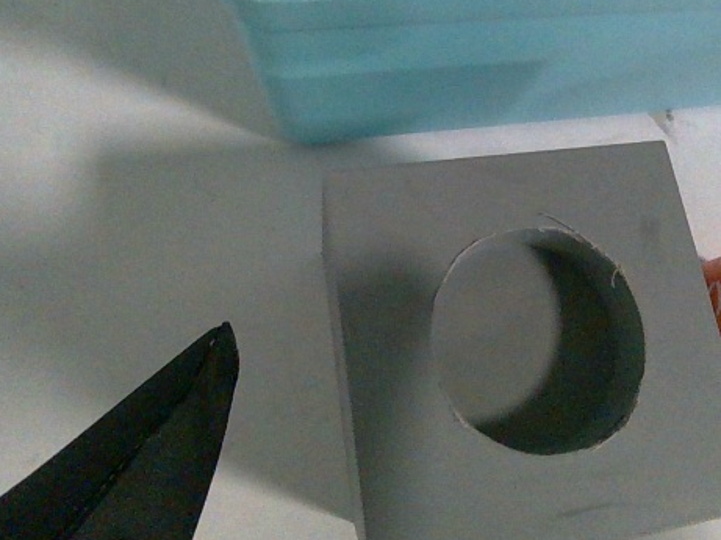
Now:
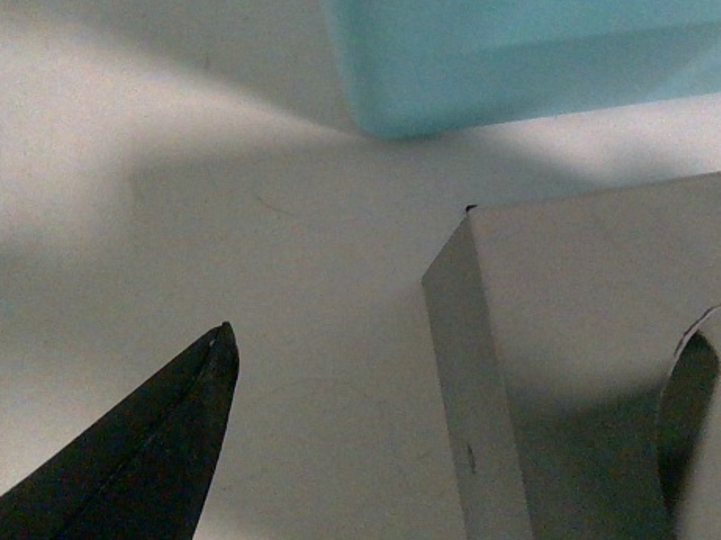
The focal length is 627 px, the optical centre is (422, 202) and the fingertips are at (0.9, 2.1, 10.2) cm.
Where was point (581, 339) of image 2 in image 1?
[388, 254]
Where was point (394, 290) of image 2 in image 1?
[299, 258]
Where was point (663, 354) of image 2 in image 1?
[441, 266]
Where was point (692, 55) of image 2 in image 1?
[519, 87]
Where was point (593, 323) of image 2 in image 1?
[397, 245]
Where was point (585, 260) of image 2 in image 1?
[396, 206]
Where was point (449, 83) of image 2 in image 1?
[337, 99]
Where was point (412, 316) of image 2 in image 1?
[311, 277]
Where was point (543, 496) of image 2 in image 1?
[354, 349]
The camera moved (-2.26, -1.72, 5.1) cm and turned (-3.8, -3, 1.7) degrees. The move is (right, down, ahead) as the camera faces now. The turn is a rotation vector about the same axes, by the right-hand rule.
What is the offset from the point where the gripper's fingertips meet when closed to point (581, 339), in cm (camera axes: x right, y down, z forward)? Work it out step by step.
Same point in image 1: (388, 254)
Lens distortion: small
With the camera's turn undone = (388, 254) rotated by (3.8, 3, -1.7) degrees = (422, 213)
Parallax in x = 422 - 581 = -159 px
Pixels from centre = 422 - 422 = 0 px
Depth = (focal length * move right - pixels from centre * move ahead) / parallax = (627 * (-2.26) - 0 * 5.1) / (-159) = (-1417.02 - 0) / (-159) = -1417.02 / (-159) = 8.9 cm
Right of the camera = (x - centre x) * depth / focal length = (581 - 422) * 8.9 / 627 = 2.3 cm
Down from the camera = (y - centre y) * depth / focal length = (339 - 202) * 8.9 / 627 = 1.9 cm
Offset = (right, down, depth) - fingertips = (2.3, 1.9, 8.9) - (0.9, 2.1, 10.2) = (1.4, -0.2, -1.3) cm
Between the fingers? yes
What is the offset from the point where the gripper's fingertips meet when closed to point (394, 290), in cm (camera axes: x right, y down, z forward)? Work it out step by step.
Same point in image 1: (299, 258)
Lens distortion: small
With the camera's turn undone = (299, 258) rotated by (3.8, 3, -1.7) degrees = (334, 219)
Parallax in y = 219 - 290 = -71 px
Pixels from centre = 219 - 202 = 17 px
Depth = (focal length * move down - pixels from centre * move ahead) / parallax = (627 * (-1.72) - 17 * 5.1) / (-71) = (-1078.44 - 86.7) / (-71) = -1165.14 / (-71) = 16.4 cm
Right of the camera = (x - centre x) * depth / focal length = (394 - 422) * 16.4 / 627 = -0.7 cm
Down from the camera = (y - centre y) * depth / focal length = (290 - 202) * 16.4 / 627 = 2.3 cm
Offset = (right, down, depth) - fingertips = (-0.7, 2.3, 16.4) - (0.9, 2.1, 10.2) = (-1.6, 0.2, 6.2) cm
Between the fingers? no
